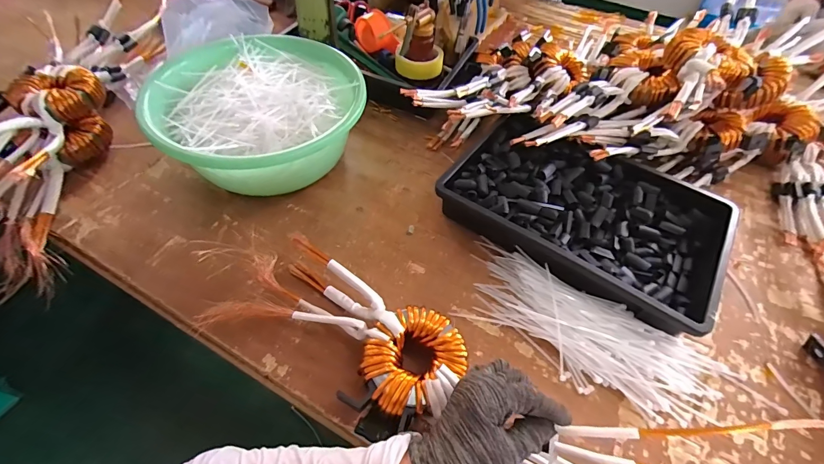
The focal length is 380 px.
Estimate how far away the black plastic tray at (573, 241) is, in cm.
57.1
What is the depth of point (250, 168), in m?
0.55
